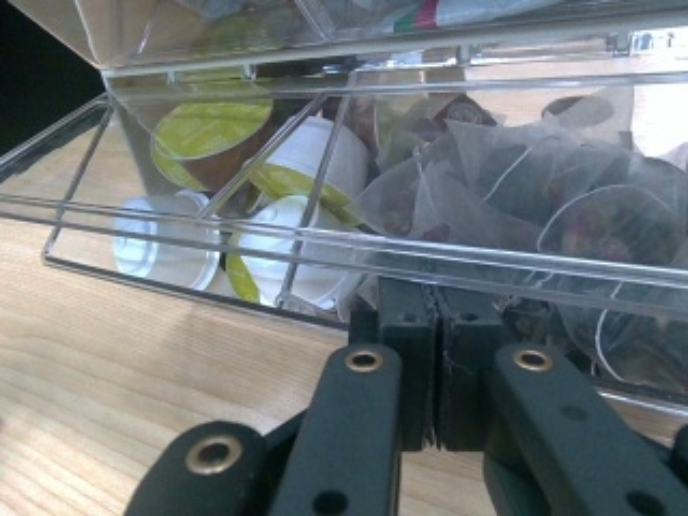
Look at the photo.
Estimate how far point (433, 41) lies from point (216, 478) in the physical scene.
=> Roughly 13.0 centimetres
Estimate how far point (278, 106) lies from point (274, 61) in the physical scene.
=> Roughly 2.6 centimetres
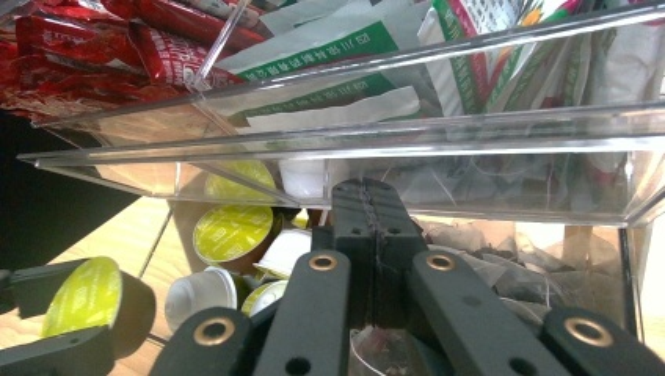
Estimate how far point (596, 179) lies from point (603, 195) in the physical scene.
=> Roughly 1.1 centimetres
Estimate how far point (121, 329) lies from point (22, 220) in the physical scene.
=> Roughly 51.2 centimetres
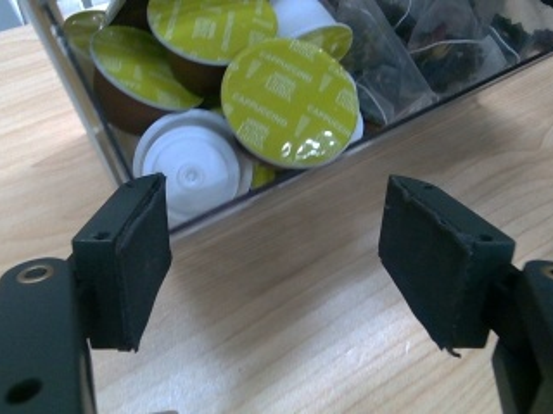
Estimate how far point (439, 218) lies from point (406, 187) in the physical scene.
=> Roughly 1.7 centimetres
Estimate how far point (35, 109) lies from point (431, 230) in the physical scene.
=> Roughly 30.0 centimetres
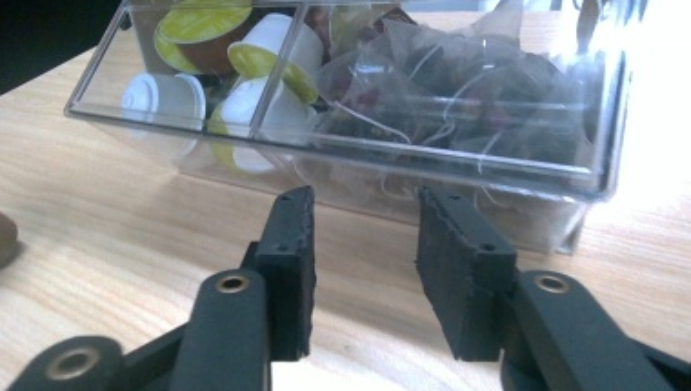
Estimate how far point (293, 231) lies from point (239, 277) in the physical scene.
=> Roughly 1.6 centimetres
Estimate how far point (473, 230) lies from point (346, 22) in the physical scene.
=> Roughly 16.8 centimetres
